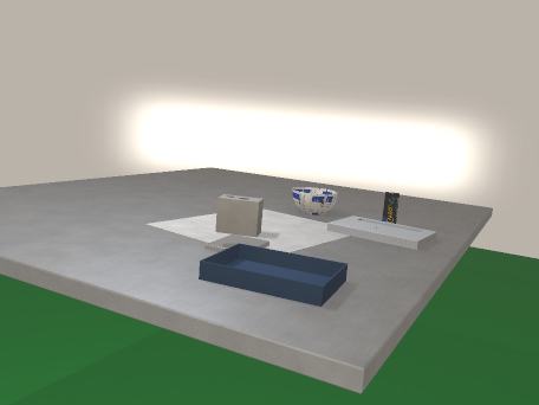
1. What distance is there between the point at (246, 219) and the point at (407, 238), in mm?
337 millimetres.
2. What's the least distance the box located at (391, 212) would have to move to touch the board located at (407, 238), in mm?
24 millimetres.
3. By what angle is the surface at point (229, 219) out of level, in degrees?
90°.
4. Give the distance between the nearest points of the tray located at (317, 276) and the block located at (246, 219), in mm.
172 millimetres.
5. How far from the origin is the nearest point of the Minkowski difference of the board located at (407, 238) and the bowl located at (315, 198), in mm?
79 millimetres.
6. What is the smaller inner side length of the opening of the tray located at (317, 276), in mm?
128 millimetres.
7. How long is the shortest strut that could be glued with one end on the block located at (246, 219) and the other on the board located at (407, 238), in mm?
166 millimetres.
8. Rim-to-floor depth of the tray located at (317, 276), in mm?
27 millimetres.
